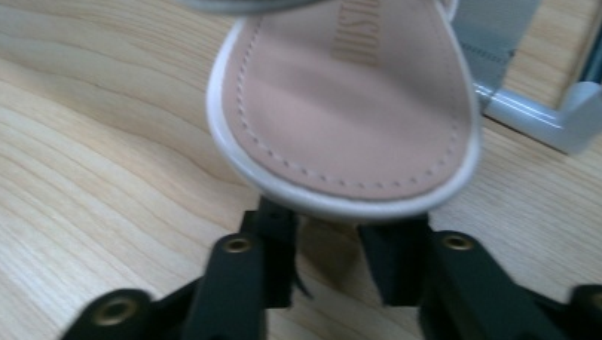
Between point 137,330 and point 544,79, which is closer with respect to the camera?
point 137,330

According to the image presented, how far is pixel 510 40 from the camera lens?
0.465 ft

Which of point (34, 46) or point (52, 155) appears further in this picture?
point (34, 46)

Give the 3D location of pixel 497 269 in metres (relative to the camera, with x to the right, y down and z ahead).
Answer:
(0.037, 0.019, 0.060)

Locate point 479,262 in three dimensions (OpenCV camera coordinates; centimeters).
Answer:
(3.5, 1.8, 6.2)

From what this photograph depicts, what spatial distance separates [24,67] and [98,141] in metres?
0.059

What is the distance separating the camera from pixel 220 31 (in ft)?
0.496

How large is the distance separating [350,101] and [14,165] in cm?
13.7

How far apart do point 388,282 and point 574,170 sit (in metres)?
0.099

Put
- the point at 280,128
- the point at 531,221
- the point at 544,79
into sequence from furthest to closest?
the point at 544,79 > the point at 531,221 > the point at 280,128

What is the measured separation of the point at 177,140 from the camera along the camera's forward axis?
130 millimetres

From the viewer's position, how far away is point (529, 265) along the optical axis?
4.28 inches

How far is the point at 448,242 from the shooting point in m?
0.069

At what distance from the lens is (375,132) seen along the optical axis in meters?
0.077

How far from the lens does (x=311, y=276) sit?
11.0 centimetres

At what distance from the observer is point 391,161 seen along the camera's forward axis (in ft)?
0.241

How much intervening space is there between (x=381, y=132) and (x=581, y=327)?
5.1cm

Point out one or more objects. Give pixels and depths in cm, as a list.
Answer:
- sandal (350, 103): 8.0 cm
